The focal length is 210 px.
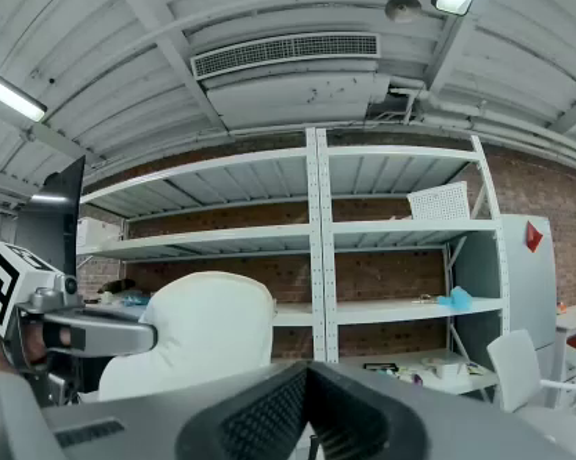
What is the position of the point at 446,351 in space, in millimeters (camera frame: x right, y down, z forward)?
(1151, 861, 1098)

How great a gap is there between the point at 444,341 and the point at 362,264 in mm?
925

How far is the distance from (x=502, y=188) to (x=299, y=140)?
2004mm

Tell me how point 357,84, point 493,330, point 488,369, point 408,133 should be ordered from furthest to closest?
point 408,133
point 357,84
point 493,330
point 488,369

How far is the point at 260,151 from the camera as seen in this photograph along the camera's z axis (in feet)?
5.994

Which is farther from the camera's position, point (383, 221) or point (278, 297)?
point (278, 297)

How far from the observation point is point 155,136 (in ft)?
6.916

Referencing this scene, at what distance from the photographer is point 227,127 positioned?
71.06 inches

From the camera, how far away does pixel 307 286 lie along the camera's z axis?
151.8 centimetres

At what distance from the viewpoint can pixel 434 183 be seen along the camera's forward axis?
51.47 inches

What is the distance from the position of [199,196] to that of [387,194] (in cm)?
144.5

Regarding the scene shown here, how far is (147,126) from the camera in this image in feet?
6.472

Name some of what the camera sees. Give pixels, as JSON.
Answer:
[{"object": "cushion", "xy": [192, 326]}]

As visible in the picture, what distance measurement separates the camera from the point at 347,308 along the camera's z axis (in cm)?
98.8

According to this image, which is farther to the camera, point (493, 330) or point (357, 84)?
point (357, 84)

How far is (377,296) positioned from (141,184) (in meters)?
1.809

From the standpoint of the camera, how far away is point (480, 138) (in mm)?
1471

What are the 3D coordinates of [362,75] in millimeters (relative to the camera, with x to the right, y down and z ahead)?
(483, -1096, 1257)
